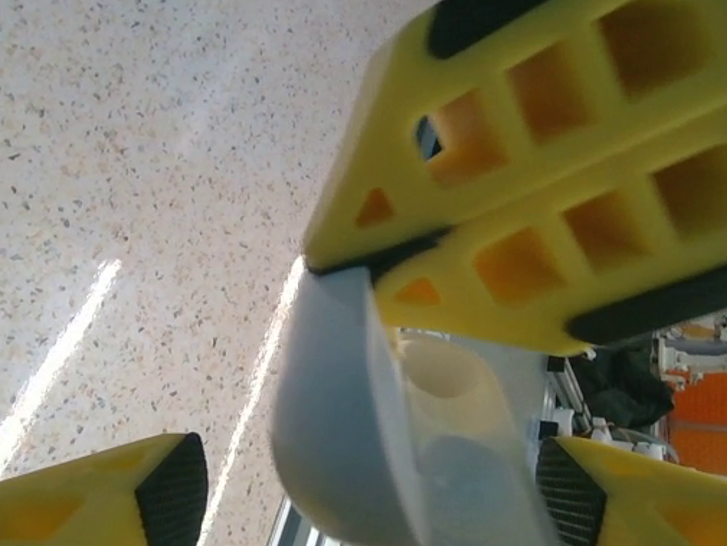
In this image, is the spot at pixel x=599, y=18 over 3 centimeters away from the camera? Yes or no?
yes
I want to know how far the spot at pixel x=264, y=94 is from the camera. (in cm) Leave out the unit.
32.0
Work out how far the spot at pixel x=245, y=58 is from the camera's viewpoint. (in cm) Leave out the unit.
30.8
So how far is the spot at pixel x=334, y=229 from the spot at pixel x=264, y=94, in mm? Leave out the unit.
267
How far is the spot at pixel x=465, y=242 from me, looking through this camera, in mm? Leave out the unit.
75
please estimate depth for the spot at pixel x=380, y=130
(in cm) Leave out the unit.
7.0
